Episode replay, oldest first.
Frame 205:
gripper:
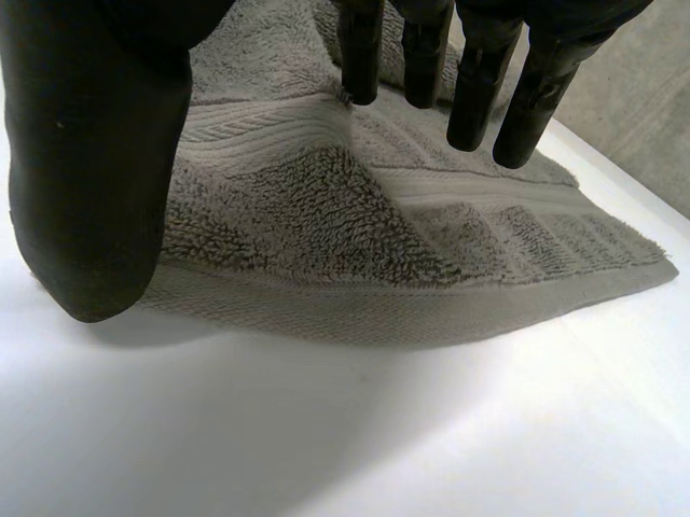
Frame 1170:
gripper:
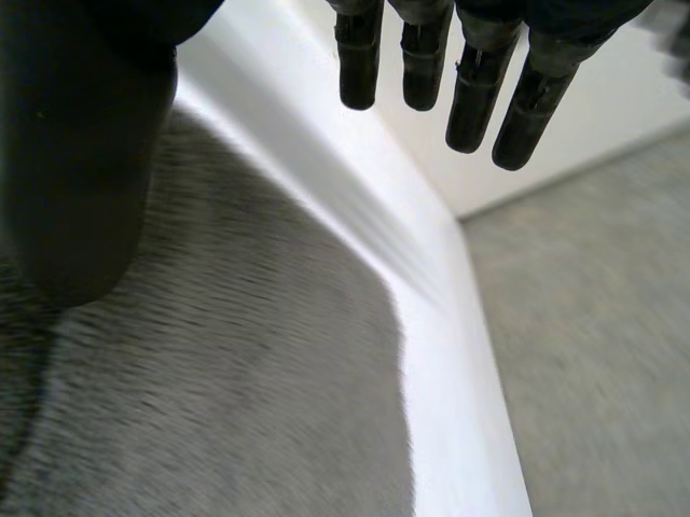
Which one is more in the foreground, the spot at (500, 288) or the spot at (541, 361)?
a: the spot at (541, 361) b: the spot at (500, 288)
a: the spot at (541, 361)
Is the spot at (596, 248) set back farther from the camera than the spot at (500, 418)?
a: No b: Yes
b: Yes
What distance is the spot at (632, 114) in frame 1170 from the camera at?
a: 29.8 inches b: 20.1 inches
a: 29.8 inches
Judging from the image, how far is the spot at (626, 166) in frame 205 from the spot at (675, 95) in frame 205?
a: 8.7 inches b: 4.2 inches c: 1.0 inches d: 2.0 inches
b: 4.2 inches
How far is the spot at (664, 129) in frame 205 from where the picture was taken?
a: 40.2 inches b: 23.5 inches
b: 23.5 inches
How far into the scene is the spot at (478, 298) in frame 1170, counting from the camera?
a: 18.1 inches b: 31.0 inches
b: 31.0 inches
